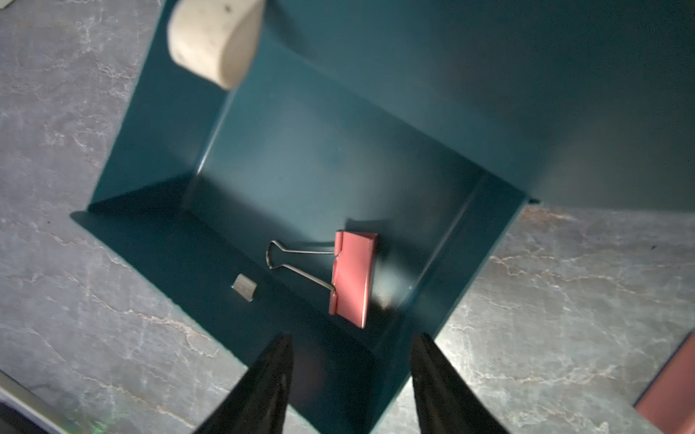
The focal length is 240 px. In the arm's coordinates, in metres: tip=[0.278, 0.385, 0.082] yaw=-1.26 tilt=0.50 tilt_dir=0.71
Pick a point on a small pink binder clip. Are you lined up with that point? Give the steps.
Small pink binder clip: at (353, 250)
Where the gripper would land: (368, 301)
Offset right in the image: about -0.009 m
Offset up in the image: about 0.028 m
Image right, in the arm's axes = (cos(yaw), sin(yaw)) = (cos(-1.26), sin(-1.26)) = (0.306, -0.952)
Image up, in the arm's axes = (-sin(yaw), cos(yaw)) = (0.952, 0.306)
Move = offset right * image right + offset up * image up = -0.009 * (0.306, -0.952) + 0.028 * (0.952, 0.306) = (0.024, 0.017) m
Goal = tip + move = (0.278, 0.385) + (0.024, 0.017) = (0.302, 0.402) m
Length of the move = sqrt(0.024^2 + 0.017^2) = 0.029 m
Lined up (within 0.02 m)? 0.029 >= 0.02, so no
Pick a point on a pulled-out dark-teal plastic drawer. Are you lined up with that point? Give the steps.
Pulled-out dark-teal plastic drawer: at (283, 160)
Where the gripper would land: (368, 301)
Offset right in the image: about -0.063 m
Offset up in the image: about 0.083 m
Image right, in the arm's axes = (cos(yaw), sin(yaw)) = (cos(-1.26), sin(-1.26)) = (0.306, -0.952)
Image up, in the arm's axes = (-sin(yaw), cos(yaw)) = (0.952, 0.306)
Move = offset right * image right + offset up * image up = -0.063 * (0.306, -0.952) + 0.083 * (0.952, 0.306) = (0.060, 0.085) m
Goal = tip + move = (0.278, 0.385) + (0.060, 0.085) = (0.338, 0.470) m
Length of the move = sqrt(0.060^2 + 0.085^2) = 0.104 m
Lined up (within 0.02 m)? 0.104 >= 0.02, so no
